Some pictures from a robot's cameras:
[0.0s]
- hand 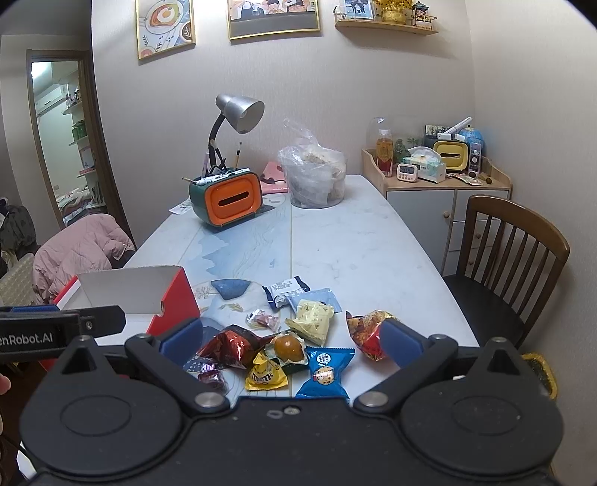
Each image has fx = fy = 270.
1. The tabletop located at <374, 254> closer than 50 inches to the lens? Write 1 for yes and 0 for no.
1
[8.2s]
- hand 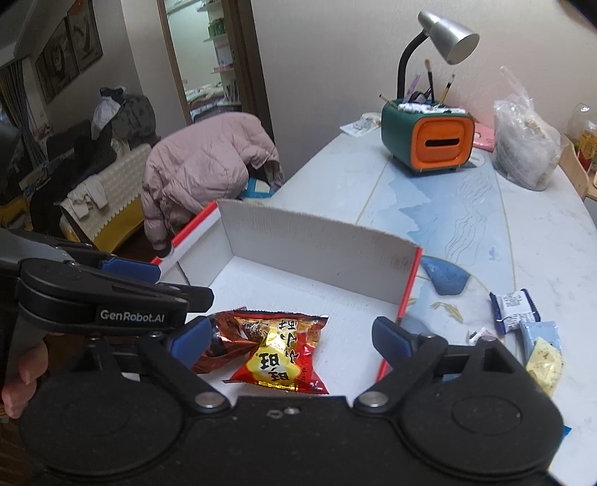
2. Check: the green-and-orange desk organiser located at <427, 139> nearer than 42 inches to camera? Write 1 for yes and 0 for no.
1
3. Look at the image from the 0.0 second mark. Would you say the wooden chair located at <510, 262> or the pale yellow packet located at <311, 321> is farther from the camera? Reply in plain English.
Between the pale yellow packet located at <311, 321> and the wooden chair located at <510, 262>, the one that lies farther from the camera is the wooden chair.
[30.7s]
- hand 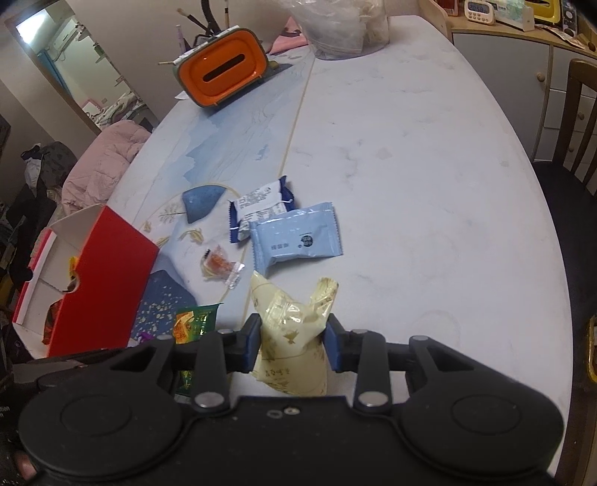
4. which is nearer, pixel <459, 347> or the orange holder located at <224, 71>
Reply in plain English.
Out of pixel <459, 347> and the orange holder located at <224, 71>, closest to the camera is pixel <459, 347>.
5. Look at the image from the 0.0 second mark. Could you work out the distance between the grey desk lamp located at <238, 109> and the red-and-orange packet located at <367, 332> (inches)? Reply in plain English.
The straight-line distance between the grey desk lamp located at <238, 109> and the red-and-orange packet located at <367, 332> is 31.8 inches.
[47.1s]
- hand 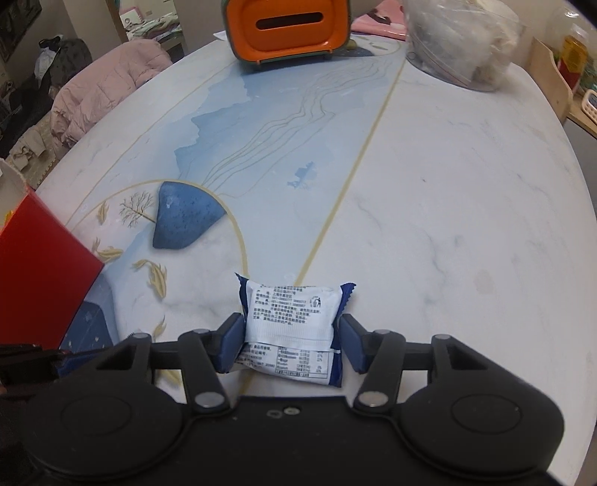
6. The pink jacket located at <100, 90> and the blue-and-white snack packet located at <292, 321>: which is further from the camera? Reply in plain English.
Of the pink jacket located at <100, 90> and the blue-and-white snack packet located at <292, 321>, the one sitting further away is the pink jacket.
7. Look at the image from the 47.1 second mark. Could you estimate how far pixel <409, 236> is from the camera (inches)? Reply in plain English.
Measured from the camera, pixel <409, 236> is 7.9 inches away.
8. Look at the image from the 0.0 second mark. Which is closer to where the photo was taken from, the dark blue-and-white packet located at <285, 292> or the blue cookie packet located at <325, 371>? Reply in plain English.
Comparing how far the dark blue-and-white packet located at <285, 292> and the blue cookie packet located at <325, 371> are from the camera, the nearer is the blue cookie packet.
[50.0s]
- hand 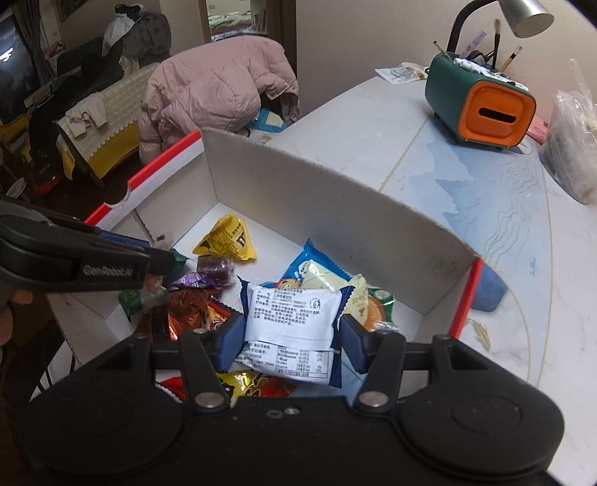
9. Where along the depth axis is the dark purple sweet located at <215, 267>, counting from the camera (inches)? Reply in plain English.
The dark purple sweet located at <215, 267> has a depth from the camera of 9.9 inches.
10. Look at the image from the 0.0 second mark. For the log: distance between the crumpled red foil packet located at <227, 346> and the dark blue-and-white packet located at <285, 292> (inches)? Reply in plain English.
distance from the crumpled red foil packet located at <227, 346> to the dark blue-and-white packet located at <285, 292> is roughly 6.7 inches
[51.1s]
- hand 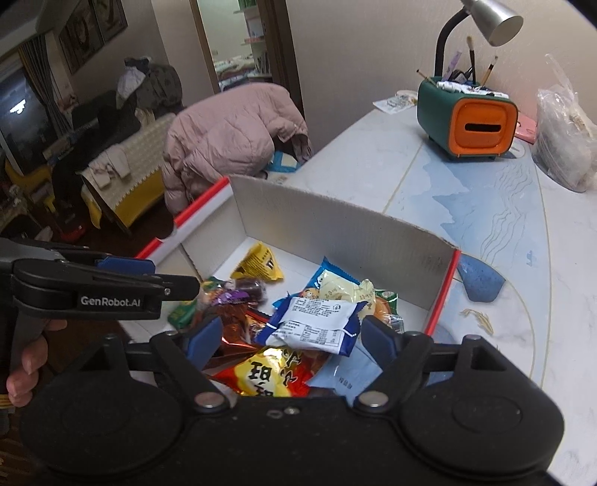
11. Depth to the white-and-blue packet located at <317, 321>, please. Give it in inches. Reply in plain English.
Seen from the camera, the white-and-blue packet located at <317, 321> lies at a depth of 8.7 inches.
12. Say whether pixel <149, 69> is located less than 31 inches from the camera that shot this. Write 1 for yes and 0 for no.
0
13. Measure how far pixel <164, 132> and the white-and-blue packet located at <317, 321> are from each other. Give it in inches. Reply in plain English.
The white-and-blue packet located at <317, 321> lies at a distance from pixel <164, 132> of about 69.2 inches.
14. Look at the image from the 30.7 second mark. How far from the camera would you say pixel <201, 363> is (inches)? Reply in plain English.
By my estimate, pixel <201, 363> is 2.9 inches from the camera.
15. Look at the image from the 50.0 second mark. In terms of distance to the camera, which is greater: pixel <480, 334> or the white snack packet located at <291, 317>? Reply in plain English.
Comparing pixel <480, 334> with the white snack packet located at <291, 317>, the object at greater depth is pixel <480, 334>.
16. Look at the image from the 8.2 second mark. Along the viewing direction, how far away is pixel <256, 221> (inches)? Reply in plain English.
The z-distance from the camera to pixel <256, 221> is 14.7 inches.
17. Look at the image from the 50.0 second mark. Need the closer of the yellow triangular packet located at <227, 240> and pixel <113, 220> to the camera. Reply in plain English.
From the camera's viewpoint, the closer of the yellow triangular packet located at <227, 240> and pixel <113, 220> is pixel <113, 220>.
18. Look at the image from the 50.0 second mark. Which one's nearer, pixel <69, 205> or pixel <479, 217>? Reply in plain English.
Between pixel <69, 205> and pixel <479, 217>, the one that comes first in depth is pixel <479, 217>.
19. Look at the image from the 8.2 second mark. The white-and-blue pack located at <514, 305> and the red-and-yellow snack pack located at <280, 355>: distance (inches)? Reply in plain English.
Straight-line distance, the white-and-blue pack located at <514, 305> to the red-and-yellow snack pack located at <280, 355>: 12.6 inches.
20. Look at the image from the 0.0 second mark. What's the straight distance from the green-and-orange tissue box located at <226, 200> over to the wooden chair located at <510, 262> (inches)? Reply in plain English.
A straight line from the green-and-orange tissue box located at <226, 200> to the wooden chair located at <510, 262> would be 40.5 inches long.
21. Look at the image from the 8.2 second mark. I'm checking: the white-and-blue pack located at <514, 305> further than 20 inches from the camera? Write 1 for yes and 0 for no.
0
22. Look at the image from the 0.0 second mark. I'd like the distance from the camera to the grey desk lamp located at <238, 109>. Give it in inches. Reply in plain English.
The distance from the camera to the grey desk lamp located at <238, 109> is 32.8 inches.
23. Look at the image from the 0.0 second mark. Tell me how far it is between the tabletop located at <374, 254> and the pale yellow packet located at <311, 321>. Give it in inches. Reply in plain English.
Going straight from the tabletop located at <374, 254> to the pale yellow packet located at <311, 321> covers 10.9 inches.
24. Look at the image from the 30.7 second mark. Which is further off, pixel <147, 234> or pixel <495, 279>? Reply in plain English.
Of pixel <147, 234> and pixel <495, 279>, the one farther from the camera is pixel <147, 234>.
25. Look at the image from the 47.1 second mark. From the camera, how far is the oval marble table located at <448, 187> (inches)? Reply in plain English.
Along the camera's viewing axis, the oval marble table located at <448, 187> is 8.7 inches out.
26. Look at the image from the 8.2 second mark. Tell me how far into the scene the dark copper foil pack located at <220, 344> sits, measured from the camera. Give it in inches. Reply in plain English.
The estimated depth of the dark copper foil pack located at <220, 344> from the camera is 10.7 inches.
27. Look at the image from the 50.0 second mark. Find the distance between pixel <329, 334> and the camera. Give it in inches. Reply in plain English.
The scene depth at pixel <329, 334> is 5.6 inches.
